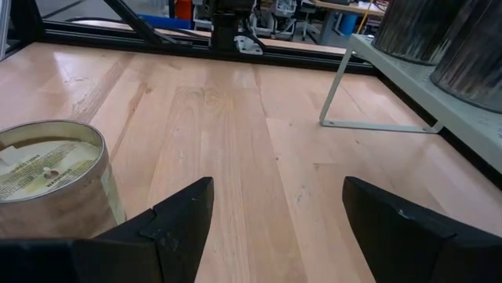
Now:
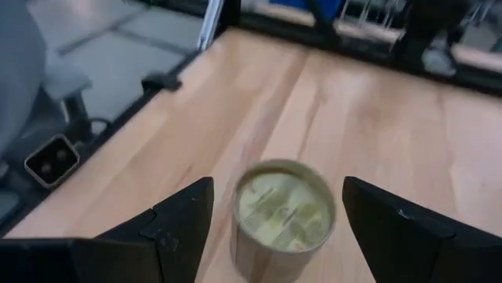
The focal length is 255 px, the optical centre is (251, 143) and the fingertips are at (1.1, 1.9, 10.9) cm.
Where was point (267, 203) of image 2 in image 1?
[27, 170]
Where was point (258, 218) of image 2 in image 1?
[11, 186]
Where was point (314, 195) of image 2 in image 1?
[98, 151]
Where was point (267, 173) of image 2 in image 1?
[29, 144]
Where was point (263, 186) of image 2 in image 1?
[22, 157]
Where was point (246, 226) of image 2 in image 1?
out of view
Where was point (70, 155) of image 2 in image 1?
out of view
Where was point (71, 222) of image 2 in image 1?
out of view
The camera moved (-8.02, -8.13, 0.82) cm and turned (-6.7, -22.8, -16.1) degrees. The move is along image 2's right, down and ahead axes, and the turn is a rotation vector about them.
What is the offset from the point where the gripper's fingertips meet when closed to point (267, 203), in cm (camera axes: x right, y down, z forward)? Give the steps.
Match in image 1: (27, 170)
Lens distortion: small
Corrected for the turn = (27, 170) rotated by (6.7, 22.8, 16.1) degrees = (169, 100)
Shift in y = 100 - 203 = -103 px
Pixels from centre = 100 - 143 = -43 px
Depth = (focal length * move down - pixels from centre * move ahead) / shift = (255 * (-8.13) - (-43) * 0.82) / (-103) = (-2073.15 - (-35.26)) / (-103) = -2037.89 / (-103) = 19.8 cm
Right of the camera = (x - centre x) * depth / focal length = (267 - 251) * 19.8 / 255 = 1.2 cm
Down from the camera = (y - centre y) * depth / focal length = (203 - 143) * 19.8 / 255 = 4.7 cm
Offset = (right, down, depth) - fingertips = (1.2, 4.7, 19.8) - (1.1, 1.9, 10.9) = (0.1, 2.8, 8.9) cm
Between the fingers? no
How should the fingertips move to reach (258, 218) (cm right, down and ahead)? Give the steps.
Match in image 1: (11, 186)
Lens distortion: small
Corrected for the turn = (11, 186) rotated by (6.7, 22.8, 16.1) degrees = (157, 109)
Shift in y = 109 - 218 = -109 px
Pixels from centre = 109 - 143 = -34 px
Depth = (focal length * move down - pixels from centre * move ahead) / shift = (255 * (-8.13) - (-34) * 0.82) / (-109) = (-2073.15 - (-27.88)) / (-109) = -2045.27 / (-109) = 18.8 cm
Right of the camera = (x - centre x) * depth / focal length = (258 - 251) * 18.8 / 255 = 0.5 cm
Down from the camera = (y - centre y) * depth / focal length = (218 - 143) * 18.8 / 255 = 5.5 cm
Offset = (right, down, depth) - fingertips = (0.5, 5.5, 18.8) - (1.1, 1.9, 10.9) = (-0.6, 3.6, 7.9) cm
Between the fingers? no
